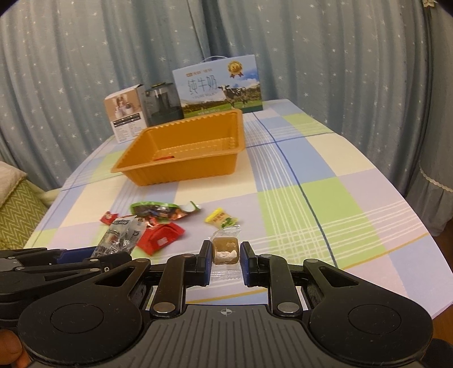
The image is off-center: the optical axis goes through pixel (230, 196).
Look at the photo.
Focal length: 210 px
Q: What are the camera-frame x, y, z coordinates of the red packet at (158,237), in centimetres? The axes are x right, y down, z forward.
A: (-9.4, 5.7, 27.8)
